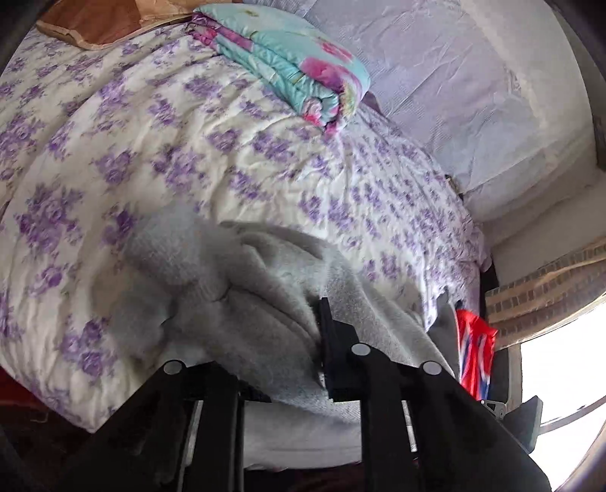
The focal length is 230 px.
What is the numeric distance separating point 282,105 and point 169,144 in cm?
27.1

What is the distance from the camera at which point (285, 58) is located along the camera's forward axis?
0.352 meters

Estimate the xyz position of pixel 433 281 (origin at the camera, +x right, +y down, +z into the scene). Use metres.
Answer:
(0.390, 0.096, 0.605)

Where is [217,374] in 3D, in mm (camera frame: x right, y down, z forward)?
(-28, 41, 65)

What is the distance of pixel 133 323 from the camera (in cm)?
12.6

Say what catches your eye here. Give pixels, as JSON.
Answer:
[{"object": "soft grey fleece pants", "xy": [235, 288]}]

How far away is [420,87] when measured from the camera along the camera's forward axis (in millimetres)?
606

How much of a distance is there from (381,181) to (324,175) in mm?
286

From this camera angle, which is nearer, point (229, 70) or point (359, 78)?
point (229, 70)

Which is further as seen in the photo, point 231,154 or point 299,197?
point 299,197

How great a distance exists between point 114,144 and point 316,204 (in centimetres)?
28.7

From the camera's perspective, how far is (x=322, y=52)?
40.7 centimetres

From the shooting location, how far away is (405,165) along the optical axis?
2.376 ft

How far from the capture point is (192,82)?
268 millimetres

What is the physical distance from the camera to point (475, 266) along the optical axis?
0.897m

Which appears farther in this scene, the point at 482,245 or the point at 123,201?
the point at 482,245

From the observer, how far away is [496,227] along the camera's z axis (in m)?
0.885

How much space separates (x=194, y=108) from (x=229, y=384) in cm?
33.3
